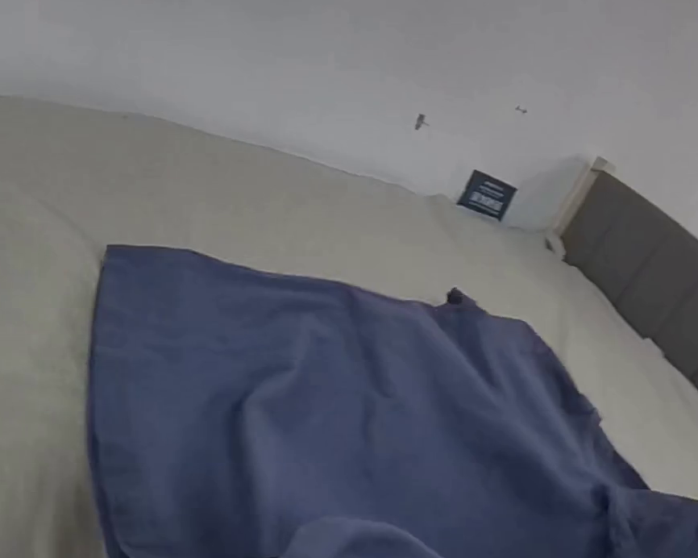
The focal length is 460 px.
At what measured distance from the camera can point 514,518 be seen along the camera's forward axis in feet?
1.154

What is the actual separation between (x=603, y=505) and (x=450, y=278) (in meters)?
0.450

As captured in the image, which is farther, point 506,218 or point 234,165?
point 506,218

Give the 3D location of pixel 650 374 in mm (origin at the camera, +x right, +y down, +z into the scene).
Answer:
(650, 172, 843)

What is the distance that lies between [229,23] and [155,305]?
2.641 ft

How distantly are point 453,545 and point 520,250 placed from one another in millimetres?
965

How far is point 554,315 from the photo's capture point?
2.786 feet

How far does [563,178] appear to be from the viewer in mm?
1391

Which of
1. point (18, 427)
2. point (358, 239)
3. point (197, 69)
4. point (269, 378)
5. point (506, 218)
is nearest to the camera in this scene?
point (18, 427)

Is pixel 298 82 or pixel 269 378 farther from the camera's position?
pixel 298 82

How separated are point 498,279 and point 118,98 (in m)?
0.911

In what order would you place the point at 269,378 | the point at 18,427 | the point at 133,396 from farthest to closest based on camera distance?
the point at 269,378, the point at 133,396, the point at 18,427

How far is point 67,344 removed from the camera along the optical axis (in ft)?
1.029

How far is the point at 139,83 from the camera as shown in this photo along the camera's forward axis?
0.928 meters

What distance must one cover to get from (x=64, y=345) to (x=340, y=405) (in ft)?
0.777

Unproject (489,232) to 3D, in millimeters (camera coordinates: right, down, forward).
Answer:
(366, -127, 1173)

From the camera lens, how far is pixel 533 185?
4.527 ft

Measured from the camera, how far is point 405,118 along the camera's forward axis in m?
1.163

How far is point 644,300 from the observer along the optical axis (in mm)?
1064

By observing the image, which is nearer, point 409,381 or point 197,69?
point 409,381

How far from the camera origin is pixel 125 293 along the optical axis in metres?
0.388

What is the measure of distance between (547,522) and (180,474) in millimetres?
326

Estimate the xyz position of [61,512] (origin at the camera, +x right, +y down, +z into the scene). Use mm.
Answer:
(-170, 135, 210)
